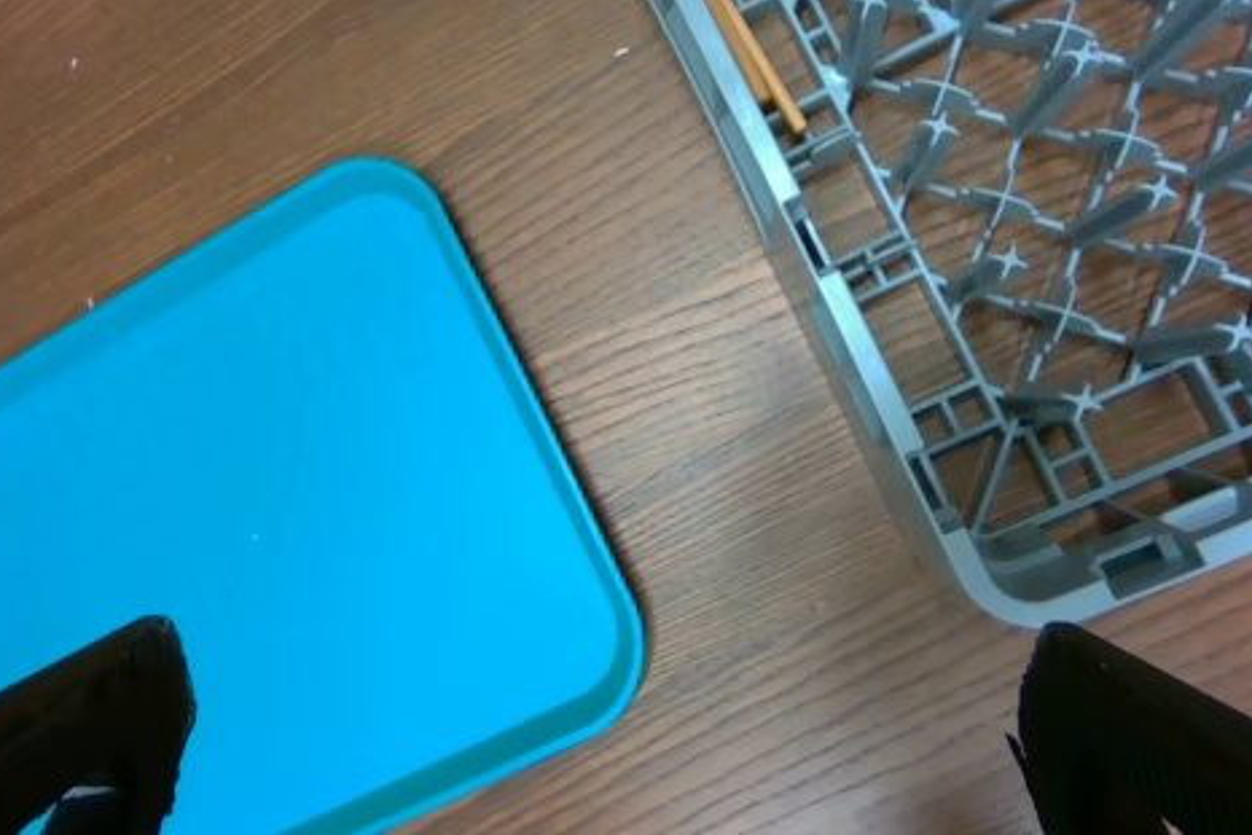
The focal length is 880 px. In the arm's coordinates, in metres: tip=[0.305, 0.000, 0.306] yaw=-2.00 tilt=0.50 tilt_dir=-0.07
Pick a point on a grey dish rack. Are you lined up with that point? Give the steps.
Grey dish rack: pixel (1127, 299)
Where the gripper would land: (733, 451)
Error right in the picture ≈ 0.165 m
Error up in the picture ≈ 0.068 m
Picture right, in the arm's axes = (cos(yaw), sin(yaw)) = (cos(-2.00), sin(-2.00)) = (-0.416, -0.909)
Picture up, in the arm's axes = (-sin(yaw), cos(yaw)) = (0.909, -0.416)
Move = error right × picture right + error up × picture up = 0.165 × (-0.416, -0.909) + 0.068 × (0.909, -0.416) = (-0.007, -0.178) m
Goal = tip + move = (0.305, 0.000) + (-0.007, -0.178) = (0.298, -0.178) m
Distance to move = √((-0.007)² + (-0.178)²) = 0.178 m
Lined up (within 0.02 m)? 0.178 ≥ 0.02, so no
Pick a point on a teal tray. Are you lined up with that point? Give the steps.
Teal tray: pixel (261, 463)
Where the gripper would land: (733, 451)
Error right in the picture ≈ -0.243 m
Error up in the picture ≈ -0.012 m
Picture right, in the arm's axes = (cos(yaw), sin(yaw)) = (cos(-2.00), sin(-2.00)) = (-0.416, -0.909)
Picture up, in the arm's axes = (-sin(yaw), cos(yaw)) = (0.909, -0.416)
Move = error right × picture right + error up × picture up = -0.243 × (-0.416, -0.909) + (-0.012) × (0.909, -0.416) = (0.090, 0.226) m
Goal = tip + move = (0.305, 0.000) + (0.090, 0.226) = (0.395, 0.226) m
Distance to move = √(0.090² + 0.226²) = 0.243 m
Lined up (within 0.02 m)? 0.243 ≥ 0.02, so no
